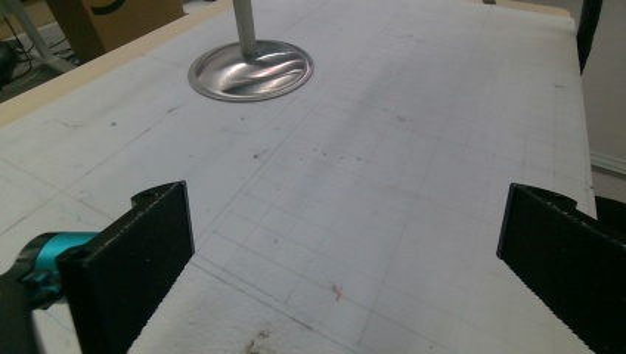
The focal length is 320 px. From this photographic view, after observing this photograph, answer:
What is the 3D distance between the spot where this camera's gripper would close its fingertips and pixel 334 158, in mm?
166

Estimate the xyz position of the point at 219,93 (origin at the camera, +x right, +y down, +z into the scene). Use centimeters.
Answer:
(-10.1, -9.0, 34.3)

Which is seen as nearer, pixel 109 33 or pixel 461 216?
pixel 461 216

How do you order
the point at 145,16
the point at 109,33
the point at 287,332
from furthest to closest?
the point at 145,16
the point at 109,33
the point at 287,332

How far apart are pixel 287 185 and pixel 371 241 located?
0.263ft

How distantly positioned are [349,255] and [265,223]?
6.4 centimetres

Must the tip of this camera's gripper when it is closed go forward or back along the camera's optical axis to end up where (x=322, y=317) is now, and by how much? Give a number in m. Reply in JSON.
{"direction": "forward", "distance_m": 0.072}

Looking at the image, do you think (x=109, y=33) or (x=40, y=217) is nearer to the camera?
(x=40, y=217)

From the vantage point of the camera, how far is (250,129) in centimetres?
30.6

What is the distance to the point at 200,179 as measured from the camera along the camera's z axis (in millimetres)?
262

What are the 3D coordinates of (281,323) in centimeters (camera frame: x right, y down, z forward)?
(-1.8, 8.4, 18.3)

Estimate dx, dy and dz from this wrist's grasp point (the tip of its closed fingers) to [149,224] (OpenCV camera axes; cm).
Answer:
(-4.8, 0.4, -3.9)

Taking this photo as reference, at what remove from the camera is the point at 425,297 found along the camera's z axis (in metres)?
0.194

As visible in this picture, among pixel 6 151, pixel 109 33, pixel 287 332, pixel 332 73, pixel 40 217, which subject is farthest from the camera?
pixel 109 33

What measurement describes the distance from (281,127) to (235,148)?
0.049 m

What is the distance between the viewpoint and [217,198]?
0.248 metres

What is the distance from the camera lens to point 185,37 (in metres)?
0.451

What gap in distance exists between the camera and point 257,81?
1.170ft

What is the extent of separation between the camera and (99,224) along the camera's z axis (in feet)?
0.757

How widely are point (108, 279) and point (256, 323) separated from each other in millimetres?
138

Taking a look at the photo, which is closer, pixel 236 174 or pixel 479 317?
pixel 479 317

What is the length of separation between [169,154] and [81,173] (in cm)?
7.0

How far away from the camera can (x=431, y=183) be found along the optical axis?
25.8 cm

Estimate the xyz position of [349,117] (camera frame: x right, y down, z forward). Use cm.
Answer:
(3.6, -6.0, 31.9)

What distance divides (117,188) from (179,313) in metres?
0.126

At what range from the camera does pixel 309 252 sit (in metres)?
0.215

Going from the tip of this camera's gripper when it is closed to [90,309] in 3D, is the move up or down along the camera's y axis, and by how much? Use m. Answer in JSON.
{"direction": "down", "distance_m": 0.017}
